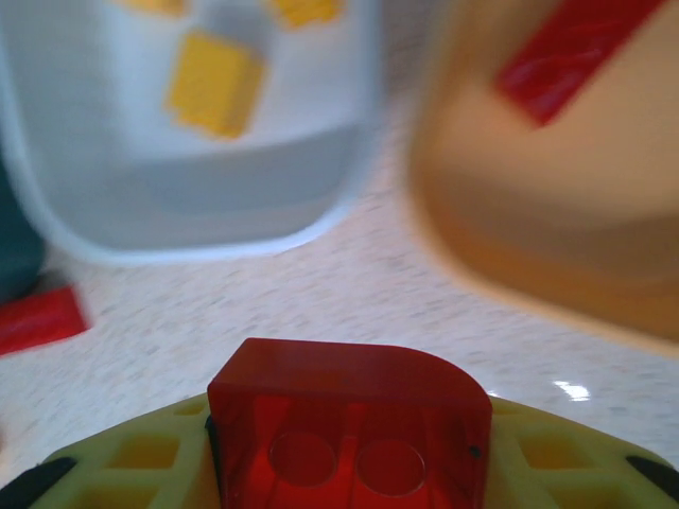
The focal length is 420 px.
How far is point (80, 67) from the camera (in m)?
0.220
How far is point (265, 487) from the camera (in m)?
0.075
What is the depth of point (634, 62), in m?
0.188
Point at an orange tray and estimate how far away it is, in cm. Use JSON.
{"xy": [555, 216], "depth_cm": 20.5}
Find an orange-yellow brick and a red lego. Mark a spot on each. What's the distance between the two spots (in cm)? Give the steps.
Orange-yellow brick: at (213, 98), depth ~ 19.4 cm
Red lego: at (326, 424), depth ~ 7.2 cm
Gap across the image ~ 11.9 cm
Depth gap = 19.4 - 7.2 = 12.2 cm
Distance = sqrt(gap across the image**2 + depth gap**2) = sqrt(11.9**2 + 12.2**2) = 17.0 cm
